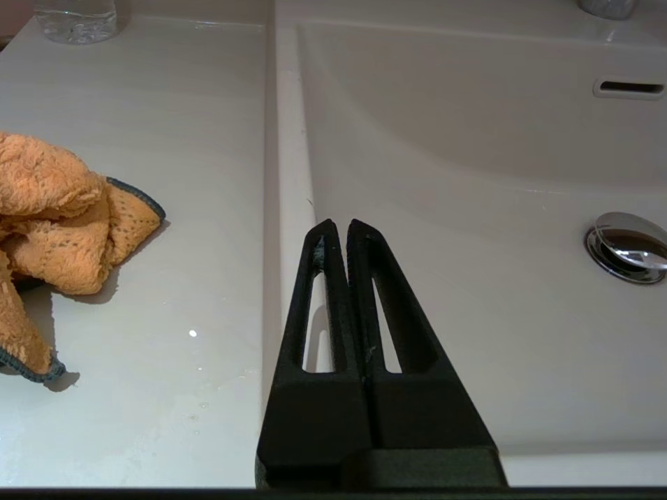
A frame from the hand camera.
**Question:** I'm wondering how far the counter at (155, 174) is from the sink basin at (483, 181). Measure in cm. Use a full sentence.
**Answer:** A string stretched from the sink basin at (483, 181) to the counter at (155, 174) would measure 28.2 centimetres.

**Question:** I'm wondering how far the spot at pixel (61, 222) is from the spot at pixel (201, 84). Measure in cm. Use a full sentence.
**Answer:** A string stretched from the spot at pixel (201, 84) to the spot at pixel (61, 222) would measure 20.5 centimetres.

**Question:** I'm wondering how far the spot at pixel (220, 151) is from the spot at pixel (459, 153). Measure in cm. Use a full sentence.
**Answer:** A string stretched from the spot at pixel (459, 153) to the spot at pixel (220, 151) would measure 21.2 centimetres.

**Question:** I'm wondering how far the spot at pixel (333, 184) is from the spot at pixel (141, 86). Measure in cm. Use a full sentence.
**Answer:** A string stretched from the spot at pixel (141, 86) to the spot at pixel (333, 184) would measure 17.9 centimetres.

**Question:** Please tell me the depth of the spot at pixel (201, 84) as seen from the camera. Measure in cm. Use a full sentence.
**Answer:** The spot at pixel (201, 84) appears at a camera distance of 37.3 centimetres.

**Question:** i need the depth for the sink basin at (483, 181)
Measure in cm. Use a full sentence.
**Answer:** Looking through the camera, the sink basin at (483, 181) is about 41.8 centimetres away.

